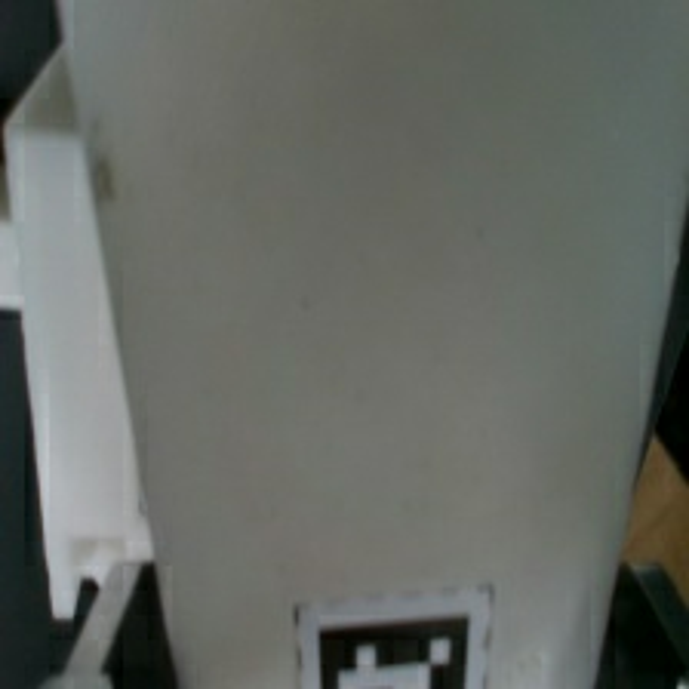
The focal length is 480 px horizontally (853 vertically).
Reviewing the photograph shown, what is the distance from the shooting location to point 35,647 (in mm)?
272

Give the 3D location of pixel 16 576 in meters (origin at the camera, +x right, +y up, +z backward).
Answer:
(-0.175, -0.070, -0.255)

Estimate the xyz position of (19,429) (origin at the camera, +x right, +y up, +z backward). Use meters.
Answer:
(-0.156, -0.024, -0.230)

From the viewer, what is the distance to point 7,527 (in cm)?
24.5

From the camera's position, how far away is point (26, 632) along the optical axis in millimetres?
267

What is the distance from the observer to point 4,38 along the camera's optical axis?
183mm

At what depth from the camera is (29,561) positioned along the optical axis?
254 mm

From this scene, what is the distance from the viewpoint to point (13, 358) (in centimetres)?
21.8

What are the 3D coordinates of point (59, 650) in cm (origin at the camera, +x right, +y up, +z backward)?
(-16.4, -9.9, -27.6)

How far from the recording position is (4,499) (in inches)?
9.46

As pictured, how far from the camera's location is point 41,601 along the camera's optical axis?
263 mm

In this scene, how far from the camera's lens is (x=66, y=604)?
0.326 feet
